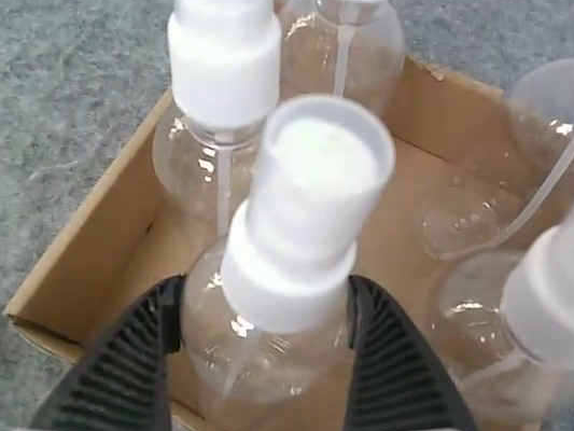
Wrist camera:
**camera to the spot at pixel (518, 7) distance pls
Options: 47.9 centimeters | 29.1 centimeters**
29.1 centimeters

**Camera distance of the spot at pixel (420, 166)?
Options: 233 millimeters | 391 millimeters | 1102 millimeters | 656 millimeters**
233 millimeters

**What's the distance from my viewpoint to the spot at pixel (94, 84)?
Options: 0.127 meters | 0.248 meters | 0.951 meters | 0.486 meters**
0.248 meters

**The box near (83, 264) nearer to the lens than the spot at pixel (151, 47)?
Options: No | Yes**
Yes

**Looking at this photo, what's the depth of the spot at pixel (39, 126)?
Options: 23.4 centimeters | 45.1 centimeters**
23.4 centimeters

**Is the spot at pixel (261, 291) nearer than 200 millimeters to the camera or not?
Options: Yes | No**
Yes

